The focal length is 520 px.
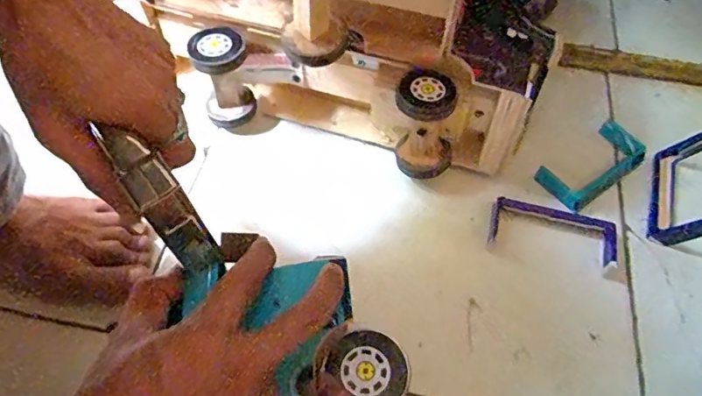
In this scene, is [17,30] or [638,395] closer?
[17,30]

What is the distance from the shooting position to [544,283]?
451mm

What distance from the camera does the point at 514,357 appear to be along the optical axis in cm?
41.7

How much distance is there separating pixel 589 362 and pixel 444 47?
0.275 meters

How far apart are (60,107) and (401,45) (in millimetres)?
263

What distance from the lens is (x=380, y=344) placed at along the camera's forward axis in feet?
1.041

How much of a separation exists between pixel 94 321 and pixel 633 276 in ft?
1.468

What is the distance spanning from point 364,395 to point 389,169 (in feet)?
0.840

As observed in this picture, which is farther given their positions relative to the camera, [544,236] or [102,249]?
[544,236]

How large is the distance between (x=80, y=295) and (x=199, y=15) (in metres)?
0.256

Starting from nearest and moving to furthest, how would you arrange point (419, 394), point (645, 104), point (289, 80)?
point (419, 394) < point (289, 80) < point (645, 104)

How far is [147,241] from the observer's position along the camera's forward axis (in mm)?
450

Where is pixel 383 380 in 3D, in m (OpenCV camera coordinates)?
(0.019, 0.107, 0.307)

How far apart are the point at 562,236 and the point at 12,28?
17.04 inches

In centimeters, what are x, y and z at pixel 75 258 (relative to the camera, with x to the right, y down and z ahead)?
(-21.6, 4.7, 41.1)

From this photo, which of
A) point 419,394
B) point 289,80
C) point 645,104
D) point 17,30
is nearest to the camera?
point 17,30

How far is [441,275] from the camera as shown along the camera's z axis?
0.456 metres

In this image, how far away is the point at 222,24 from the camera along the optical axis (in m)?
0.464

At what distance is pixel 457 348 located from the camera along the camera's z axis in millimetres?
417

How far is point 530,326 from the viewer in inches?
16.93

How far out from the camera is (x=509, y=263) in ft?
1.515

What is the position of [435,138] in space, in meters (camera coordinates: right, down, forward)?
(0.078, -0.054, 0.482)

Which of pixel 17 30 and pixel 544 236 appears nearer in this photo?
pixel 17 30
